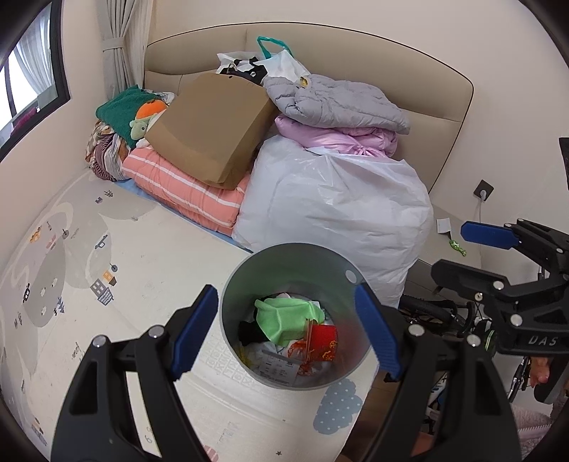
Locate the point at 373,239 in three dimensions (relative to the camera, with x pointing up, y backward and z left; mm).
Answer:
(-18, -429, -182)

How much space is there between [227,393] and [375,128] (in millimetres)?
765

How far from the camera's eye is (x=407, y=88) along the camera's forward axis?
1.678 ft

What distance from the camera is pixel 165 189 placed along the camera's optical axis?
61.8cm

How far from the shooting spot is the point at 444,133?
557mm

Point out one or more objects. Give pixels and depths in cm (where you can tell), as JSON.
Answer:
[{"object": "brown paper bag", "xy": [210, 132], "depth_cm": 50.9}, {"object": "big white plastic bag", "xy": [338, 203], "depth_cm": 42.0}, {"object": "green cloth", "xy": [288, 316], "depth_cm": 43.5}, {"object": "red packet", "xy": [322, 343], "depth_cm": 43.4}, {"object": "grey round bin", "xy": [235, 284]}, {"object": "bicycle", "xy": [445, 316], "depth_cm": 63.2}]

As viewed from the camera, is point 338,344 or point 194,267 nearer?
point 338,344

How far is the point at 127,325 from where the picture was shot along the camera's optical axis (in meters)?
0.451

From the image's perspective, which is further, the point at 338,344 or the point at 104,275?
the point at 104,275

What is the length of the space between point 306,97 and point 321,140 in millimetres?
106

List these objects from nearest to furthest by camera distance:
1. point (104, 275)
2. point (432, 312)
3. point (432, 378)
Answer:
point (432, 378) → point (104, 275) → point (432, 312)

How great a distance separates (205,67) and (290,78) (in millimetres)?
589

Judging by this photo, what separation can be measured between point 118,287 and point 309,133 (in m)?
0.701

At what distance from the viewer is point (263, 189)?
493mm

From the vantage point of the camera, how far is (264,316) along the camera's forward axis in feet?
1.457

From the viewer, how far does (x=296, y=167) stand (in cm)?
44.7

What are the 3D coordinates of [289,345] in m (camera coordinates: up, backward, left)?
(-0.257, -0.444, -0.007)

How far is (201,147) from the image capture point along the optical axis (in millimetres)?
508
